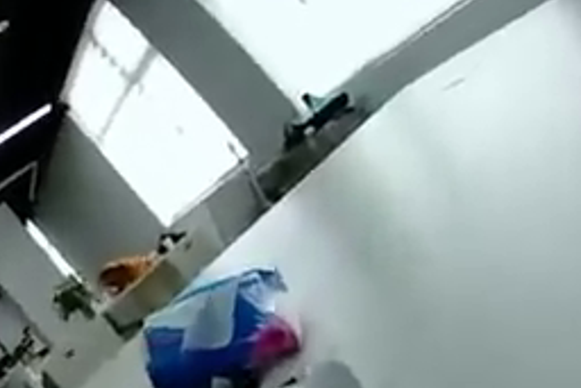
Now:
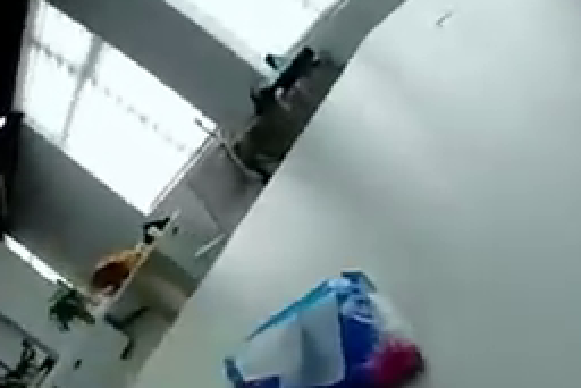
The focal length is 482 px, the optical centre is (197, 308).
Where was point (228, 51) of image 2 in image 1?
[270, 82]
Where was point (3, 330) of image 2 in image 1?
[8, 312]
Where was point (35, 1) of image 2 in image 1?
[100, 0]
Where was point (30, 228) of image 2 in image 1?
[53, 217]
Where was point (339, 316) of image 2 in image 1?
[236, 296]
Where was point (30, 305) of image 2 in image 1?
[37, 290]
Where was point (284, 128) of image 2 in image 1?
[304, 164]
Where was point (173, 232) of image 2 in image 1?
[186, 247]
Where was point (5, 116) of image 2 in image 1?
[51, 105]
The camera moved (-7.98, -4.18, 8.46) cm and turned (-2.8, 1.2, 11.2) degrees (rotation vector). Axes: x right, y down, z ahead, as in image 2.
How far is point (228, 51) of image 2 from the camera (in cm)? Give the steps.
Match in image 1: (270, 82)
Lens distortion: too large to triangulate
Depth ≈ 274.0 cm
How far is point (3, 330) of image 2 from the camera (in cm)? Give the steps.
Match in image 1: (8, 312)
Lens distortion: too large to triangulate
Depth ≈ 588.1 cm
